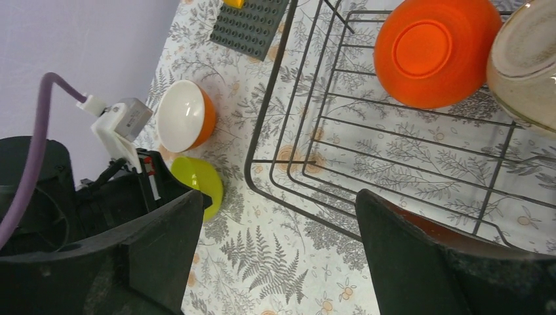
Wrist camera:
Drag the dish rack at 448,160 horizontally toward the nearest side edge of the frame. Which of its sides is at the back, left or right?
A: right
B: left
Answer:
B: left
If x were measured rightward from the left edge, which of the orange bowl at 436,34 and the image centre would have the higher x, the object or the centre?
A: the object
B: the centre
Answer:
A: the object
